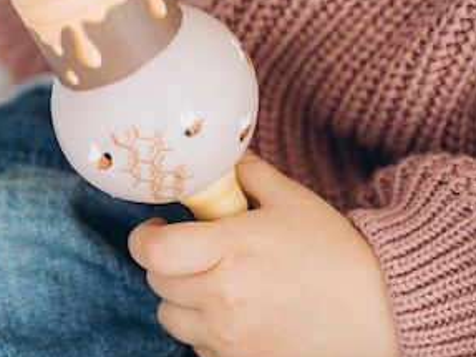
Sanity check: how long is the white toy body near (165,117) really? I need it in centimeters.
Best guess, 5.9 centimeters.
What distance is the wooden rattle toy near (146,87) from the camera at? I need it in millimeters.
Depth: 511 millimeters.
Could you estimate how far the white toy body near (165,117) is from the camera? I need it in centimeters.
Depth: 51.2 centimeters.
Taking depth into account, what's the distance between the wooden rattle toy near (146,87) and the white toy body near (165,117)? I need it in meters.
Roughly 0.010 meters.
